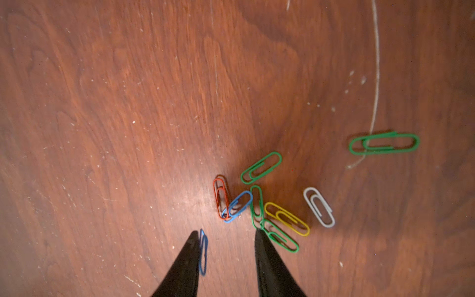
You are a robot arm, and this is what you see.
(1) You're looking through the wrist camera. How would you move to aim straight at the blue paperclip seen at (233, 203)?
Solution: 0.2 cm to the right; 0.7 cm up
(2) What's the fingertip-to-target distance if the target is the red paperclip seen at (216, 188)?
Solution: 3.1 cm
(3) how far away is the blue paperclip seen at (233, 203) from the camera in this shot
Solution: 11.0 cm
